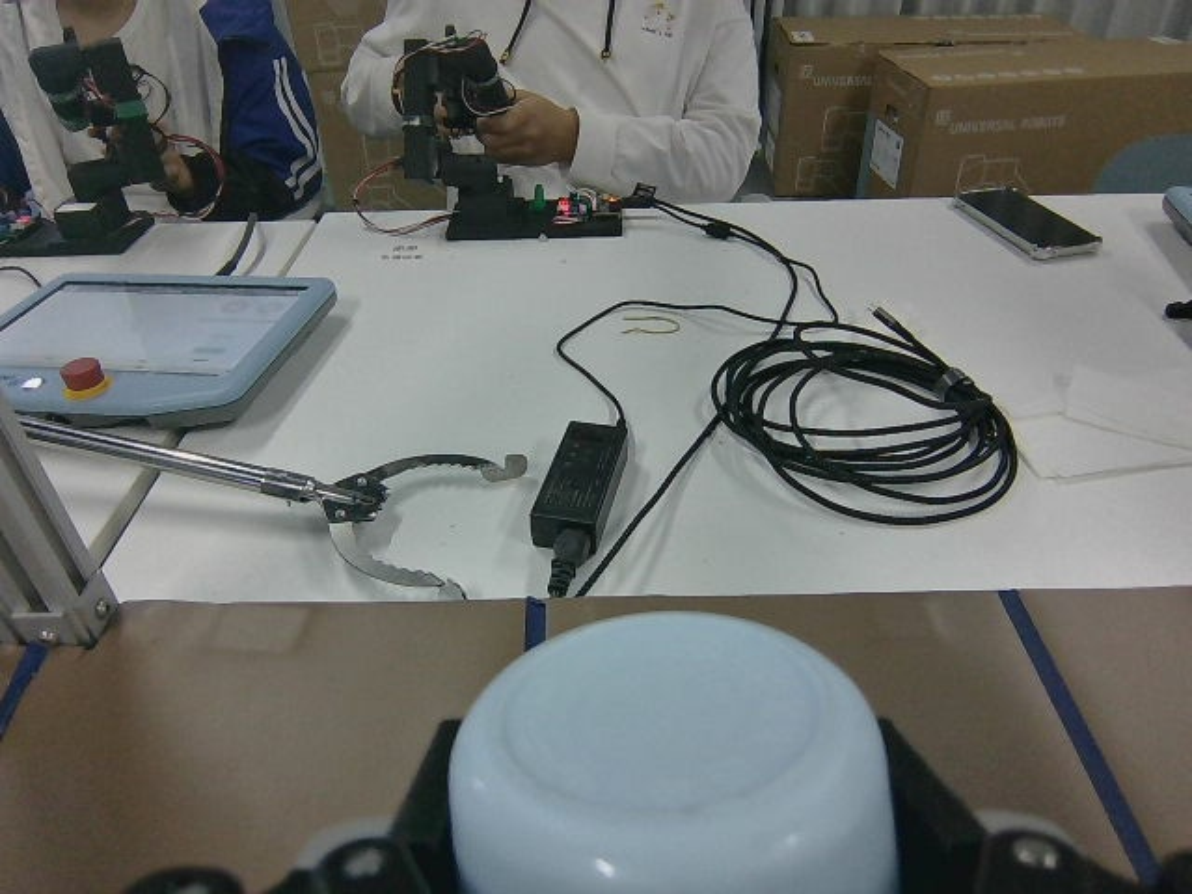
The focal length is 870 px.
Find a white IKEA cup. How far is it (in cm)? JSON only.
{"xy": [663, 753], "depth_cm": 11.0}
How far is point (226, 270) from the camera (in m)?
0.898
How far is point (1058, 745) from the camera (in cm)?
37.0
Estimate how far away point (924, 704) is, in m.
0.388
